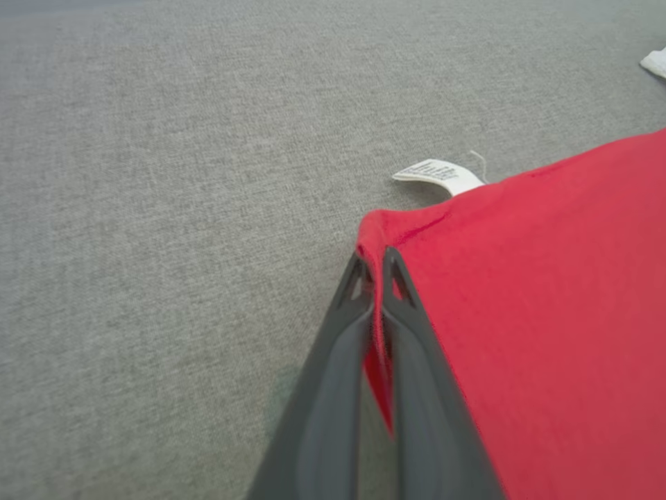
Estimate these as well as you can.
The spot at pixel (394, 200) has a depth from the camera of 0.14 m.
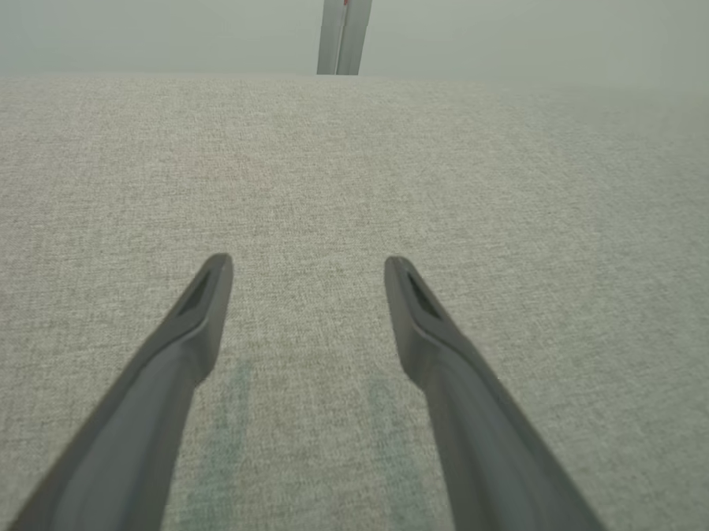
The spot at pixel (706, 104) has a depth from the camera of 0.47 m.
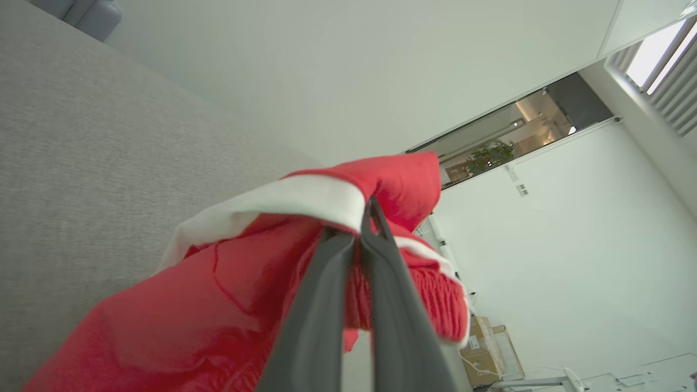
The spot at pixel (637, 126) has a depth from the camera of 2.43 m.
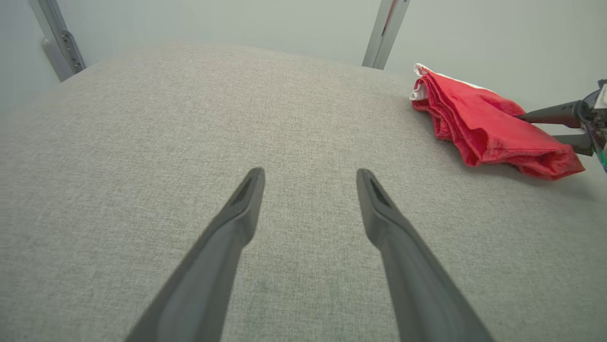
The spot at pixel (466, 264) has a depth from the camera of 0.18 m.
